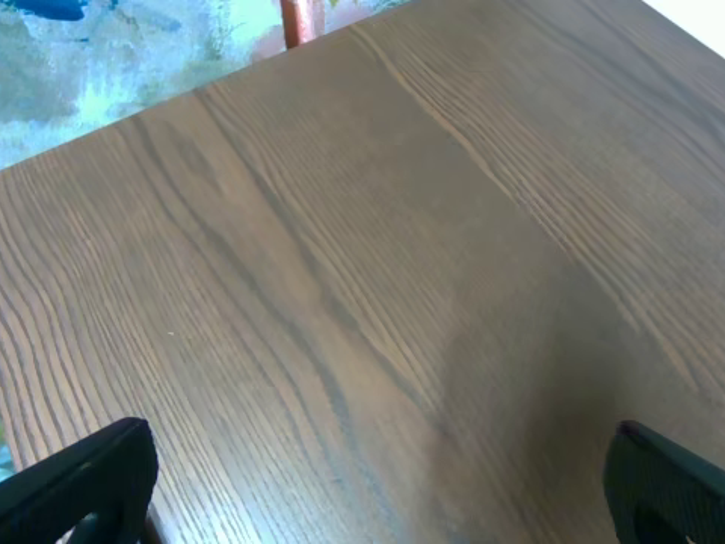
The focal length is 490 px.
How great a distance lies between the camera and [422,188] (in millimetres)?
467

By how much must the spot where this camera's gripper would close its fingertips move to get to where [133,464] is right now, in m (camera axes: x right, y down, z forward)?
(-0.044, 0.001, -0.005)

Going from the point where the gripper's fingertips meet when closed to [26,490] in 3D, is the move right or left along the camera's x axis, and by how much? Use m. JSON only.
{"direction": "left", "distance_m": 0.047}

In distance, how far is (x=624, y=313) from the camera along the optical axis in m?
0.405

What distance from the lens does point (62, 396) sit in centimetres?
37.7

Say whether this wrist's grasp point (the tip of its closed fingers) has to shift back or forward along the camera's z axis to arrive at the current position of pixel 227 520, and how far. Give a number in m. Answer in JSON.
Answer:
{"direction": "forward", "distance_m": 0.241}

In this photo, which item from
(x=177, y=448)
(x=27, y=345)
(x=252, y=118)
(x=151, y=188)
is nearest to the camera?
(x=177, y=448)

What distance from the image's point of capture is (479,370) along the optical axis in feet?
1.259

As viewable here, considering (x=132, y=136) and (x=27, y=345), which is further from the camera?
(x=132, y=136)

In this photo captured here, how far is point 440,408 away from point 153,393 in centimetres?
21.9

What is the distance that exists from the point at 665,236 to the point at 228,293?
39.5 centimetres

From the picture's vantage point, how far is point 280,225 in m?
0.447

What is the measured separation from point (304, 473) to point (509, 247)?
0.836ft

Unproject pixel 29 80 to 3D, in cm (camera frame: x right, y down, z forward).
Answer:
(-31.4, -18.0, 46.8)

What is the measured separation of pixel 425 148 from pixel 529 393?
0.833 feet

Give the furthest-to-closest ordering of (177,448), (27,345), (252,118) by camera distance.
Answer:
1. (252,118)
2. (27,345)
3. (177,448)

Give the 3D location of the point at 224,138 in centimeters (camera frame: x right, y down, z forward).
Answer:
(-13.8, -13.4, 49.6)

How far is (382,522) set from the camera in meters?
0.335

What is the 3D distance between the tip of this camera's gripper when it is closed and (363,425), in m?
0.281

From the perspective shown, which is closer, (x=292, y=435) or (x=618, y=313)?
(x=292, y=435)

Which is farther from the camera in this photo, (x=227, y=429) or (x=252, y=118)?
(x=252, y=118)

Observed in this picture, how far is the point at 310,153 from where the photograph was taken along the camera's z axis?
48.7 centimetres

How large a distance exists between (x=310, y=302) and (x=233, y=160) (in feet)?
0.566

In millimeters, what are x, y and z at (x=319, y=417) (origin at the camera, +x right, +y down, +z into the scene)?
(-32, 109, 368)

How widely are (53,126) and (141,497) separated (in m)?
0.539

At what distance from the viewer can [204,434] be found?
14.30 inches

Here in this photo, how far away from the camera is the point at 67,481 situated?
0.236 ft
